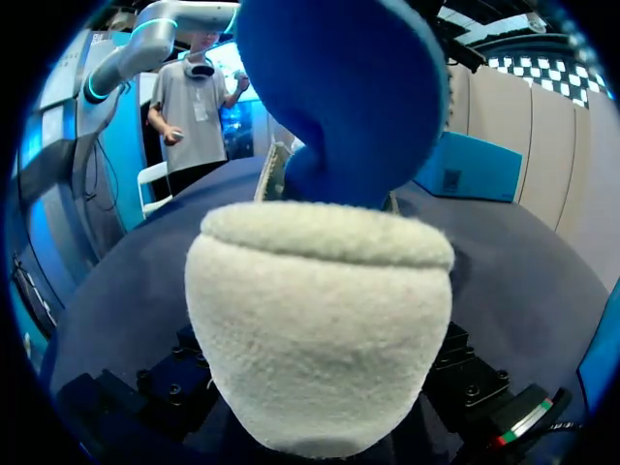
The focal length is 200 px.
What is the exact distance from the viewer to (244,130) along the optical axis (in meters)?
1.807

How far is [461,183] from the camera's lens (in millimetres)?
357

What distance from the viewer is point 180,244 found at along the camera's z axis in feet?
0.789

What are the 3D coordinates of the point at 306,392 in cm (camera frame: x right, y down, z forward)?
(-0.4, 3.8, 3.9)

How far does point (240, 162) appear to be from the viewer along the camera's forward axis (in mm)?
769

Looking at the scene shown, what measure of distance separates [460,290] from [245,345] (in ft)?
0.640

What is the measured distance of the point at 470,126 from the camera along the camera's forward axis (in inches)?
60.04

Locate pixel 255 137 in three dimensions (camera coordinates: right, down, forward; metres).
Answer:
(-0.694, -1.023, 1.803)

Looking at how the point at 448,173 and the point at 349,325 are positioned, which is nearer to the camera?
the point at 349,325

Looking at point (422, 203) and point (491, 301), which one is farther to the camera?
point (422, 203)

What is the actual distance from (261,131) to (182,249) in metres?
1.919

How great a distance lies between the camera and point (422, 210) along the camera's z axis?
1.031 ft

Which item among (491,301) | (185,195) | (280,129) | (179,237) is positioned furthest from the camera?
(280,129)

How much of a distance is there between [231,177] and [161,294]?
18.31 inches

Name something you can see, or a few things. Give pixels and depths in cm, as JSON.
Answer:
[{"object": "shoe", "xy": [320, 330], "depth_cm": 3.9}]

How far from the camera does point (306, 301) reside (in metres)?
0.040

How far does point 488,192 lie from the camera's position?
366 millimetres

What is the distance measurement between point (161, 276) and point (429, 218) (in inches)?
15.06
